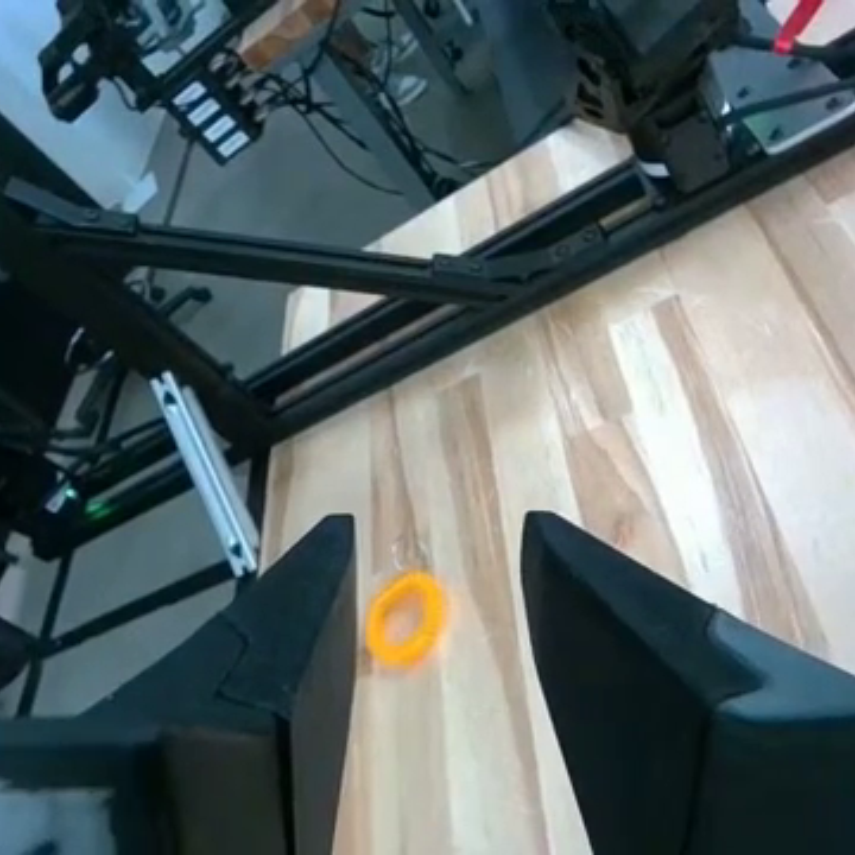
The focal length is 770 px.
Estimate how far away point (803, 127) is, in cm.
42.3
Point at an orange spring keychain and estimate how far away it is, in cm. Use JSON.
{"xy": [414, 590], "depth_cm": 43.7}
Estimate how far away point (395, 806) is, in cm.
37.2
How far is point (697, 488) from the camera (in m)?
0.371
